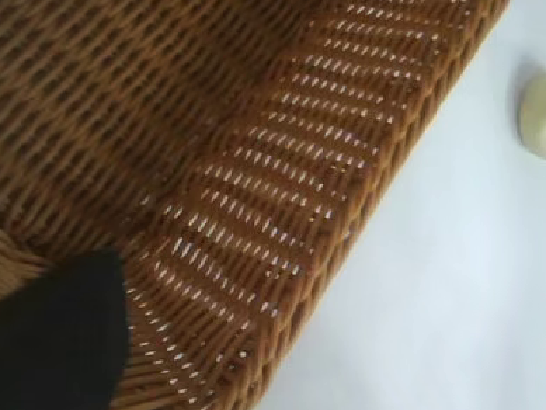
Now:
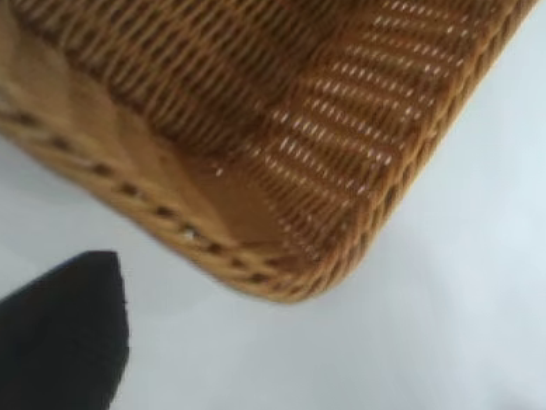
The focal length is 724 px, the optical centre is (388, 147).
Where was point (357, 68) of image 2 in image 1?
[262, 154]
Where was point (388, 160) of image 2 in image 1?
[295, 270]
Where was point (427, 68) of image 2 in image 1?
[340, 157]
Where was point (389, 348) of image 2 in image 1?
out of view
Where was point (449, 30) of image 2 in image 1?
[364, 112]
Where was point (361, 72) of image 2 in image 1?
[266, 159]
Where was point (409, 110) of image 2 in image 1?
[319, 208]
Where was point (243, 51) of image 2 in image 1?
[129, 138]
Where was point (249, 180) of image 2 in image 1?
[135, 289]
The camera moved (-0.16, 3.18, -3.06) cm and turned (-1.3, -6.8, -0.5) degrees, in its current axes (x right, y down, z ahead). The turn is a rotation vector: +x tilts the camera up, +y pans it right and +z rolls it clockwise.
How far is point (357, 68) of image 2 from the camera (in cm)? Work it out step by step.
Same point in image 1: (262, 154)
Lens distortion: small
With the camera's turn undone = (262, 154) rotated by (1.3, 6.8, 0.5) degrees = (349, 137)
Shift in y = 137 - 68 = 69 px
Pixels from centre = 137 - 147 = -10 px
Depth = (focal length · move down - pixels from centre · move ahead) / shift = (724 · 3.18 - (-10) · (-3.06)) / 69 = (2302.32 - 30.6) / 69 = 2271.72 / 69 = 32.9 cm
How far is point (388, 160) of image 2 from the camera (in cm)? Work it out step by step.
Same point in image 1: (295, 270)
Lens distortion: small
With the camera's turn undone = (295, 270) rotated by (1.3, 6.8, 0.5) degrees = (381, 252)
Shift in y = 252 - 160 = 92 px
Pixels from centre = 252 - 147 = 105 px
Depth = (focal length · move down - pixels from centre · move ahead) / shift = (724 · 3.18 - 105 · (-3.06)) / 92 = (2302.32 - (-321.3)) / 92 = 2623.62 / 92 = 28.5 cm
